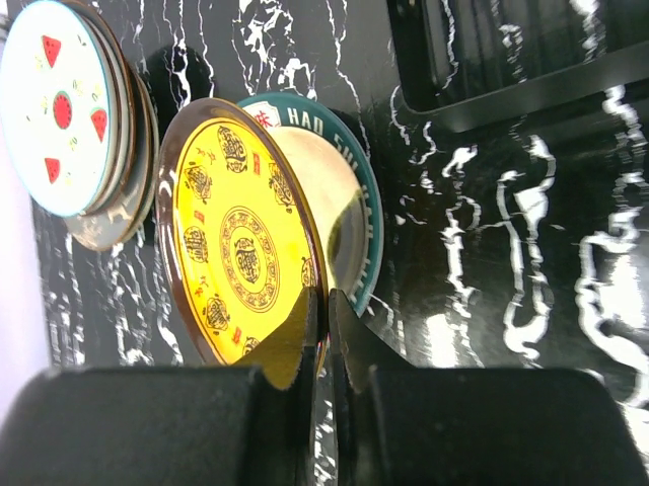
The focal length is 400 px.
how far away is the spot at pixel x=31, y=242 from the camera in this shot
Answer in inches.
Roughly 24.3 inches

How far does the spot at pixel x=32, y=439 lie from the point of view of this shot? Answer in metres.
Roughly 0.030 metres

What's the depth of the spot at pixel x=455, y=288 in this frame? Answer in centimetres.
Roughly 24.4 centimetres

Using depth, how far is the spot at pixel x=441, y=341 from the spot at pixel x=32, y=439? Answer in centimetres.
Roughly 24.5 centimetres

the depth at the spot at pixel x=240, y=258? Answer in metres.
Roughly 0.194 metres

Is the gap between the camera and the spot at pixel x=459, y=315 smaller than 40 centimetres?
Yes

